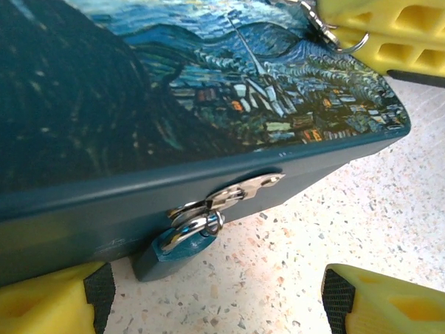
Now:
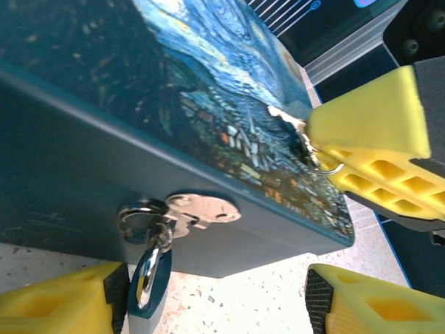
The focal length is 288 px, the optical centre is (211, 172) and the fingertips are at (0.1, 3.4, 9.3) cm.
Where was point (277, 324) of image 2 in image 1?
[344, 237]
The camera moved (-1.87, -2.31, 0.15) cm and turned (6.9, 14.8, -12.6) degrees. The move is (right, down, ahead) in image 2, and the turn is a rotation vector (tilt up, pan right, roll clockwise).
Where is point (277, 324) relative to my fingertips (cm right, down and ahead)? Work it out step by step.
Same point in image 1: (344, 237)
Lens distortion: small
Corrected for the turn = (344, 237) rotated by (-6.9, -14.8, 12.6) degrees = (246, 287)
Shift in y = 287 - 324 = -37 px
Pixels from centre = 287 - 172 = 115 px
Depth = (focal length × move down - pixels from centre × move ahead) / shift = (288 × (-2.31) - 115 × 0.15) / (-37) = (-665.28 - 17.25) / (-37) = -682.53 / (-37) = 18.4 cm
Right of the camera = (x - centre x) × depth / focal length = (277 - 211) × 18.4 / 288 = 4.2 cm
Down from the camera = (y - centre y) × depth / focal length = (324 - 172) × 18.4 / 288 = 9.7 cm
From the fingertips = (right, down, depth) - fingertips = (4.2, 9.7, 18.4) - (0.1, 3.4, 9.3) = (4.1, 6.3, 9.1) cm
Would closing now pinch that exact spot? no
